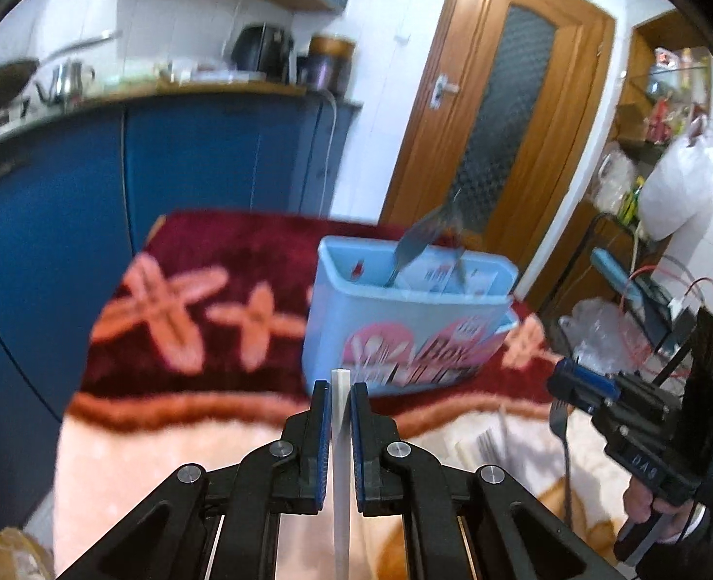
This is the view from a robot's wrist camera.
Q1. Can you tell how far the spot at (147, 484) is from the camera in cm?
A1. 12.7 cm

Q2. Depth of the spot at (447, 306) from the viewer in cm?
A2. 19.5 cm

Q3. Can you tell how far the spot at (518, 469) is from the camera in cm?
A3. 20.6 cm

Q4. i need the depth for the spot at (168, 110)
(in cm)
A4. 46.1 cm

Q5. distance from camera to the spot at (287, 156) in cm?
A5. 101.7 cm

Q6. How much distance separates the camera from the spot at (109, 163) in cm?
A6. 38.9 cm

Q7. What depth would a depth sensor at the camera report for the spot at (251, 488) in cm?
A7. 5.9 cm

